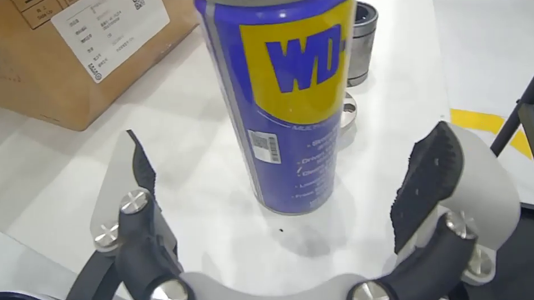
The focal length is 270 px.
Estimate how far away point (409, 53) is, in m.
0.307
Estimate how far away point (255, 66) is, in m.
0.105
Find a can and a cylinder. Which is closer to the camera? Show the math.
Can: pixel (279, 54), depth ≈ 10.0 cm
Cylinder: pixel (363, 42), depth ≈ 24.4 cm
Depths: 10.0 < 24.4
Closer to the camera: can
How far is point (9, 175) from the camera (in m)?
0.242
